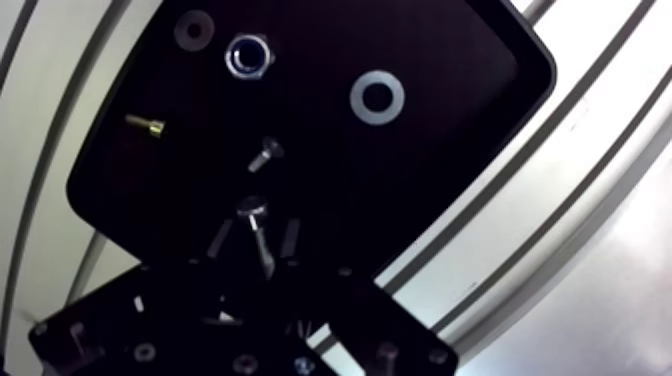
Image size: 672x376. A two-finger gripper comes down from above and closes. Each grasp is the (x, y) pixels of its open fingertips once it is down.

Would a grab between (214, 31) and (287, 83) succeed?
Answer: Yes

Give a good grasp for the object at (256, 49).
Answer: [[238, 8], [269, 100]]

